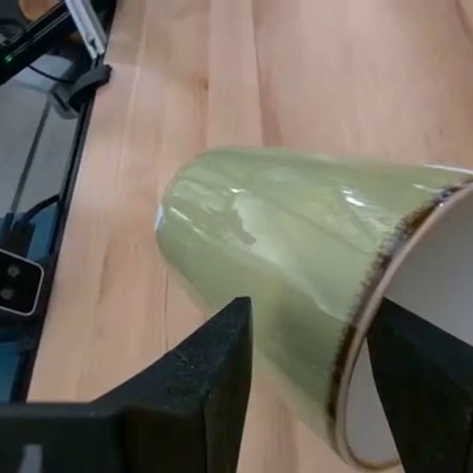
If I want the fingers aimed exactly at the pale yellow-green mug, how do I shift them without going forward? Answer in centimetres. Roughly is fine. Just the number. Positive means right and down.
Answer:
[0, -2]
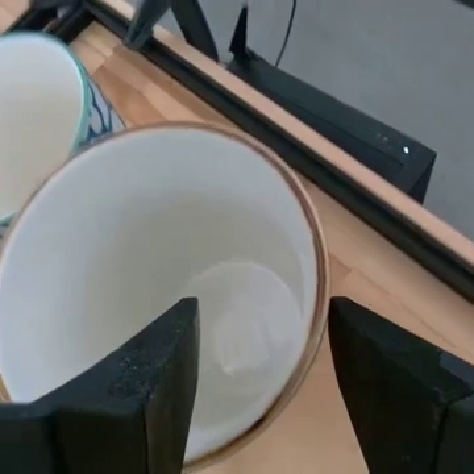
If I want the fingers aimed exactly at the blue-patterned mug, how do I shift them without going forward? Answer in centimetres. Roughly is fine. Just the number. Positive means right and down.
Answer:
[-10, -5]
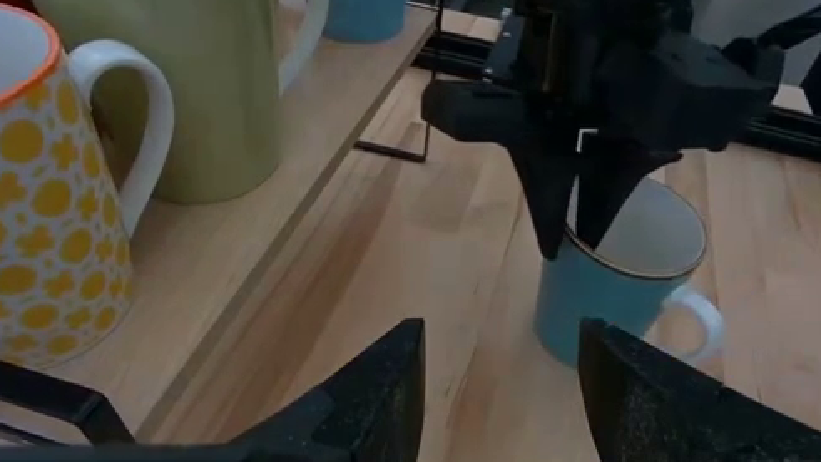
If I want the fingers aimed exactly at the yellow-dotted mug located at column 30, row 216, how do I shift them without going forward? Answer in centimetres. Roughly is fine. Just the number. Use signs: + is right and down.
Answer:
[-14, -1]
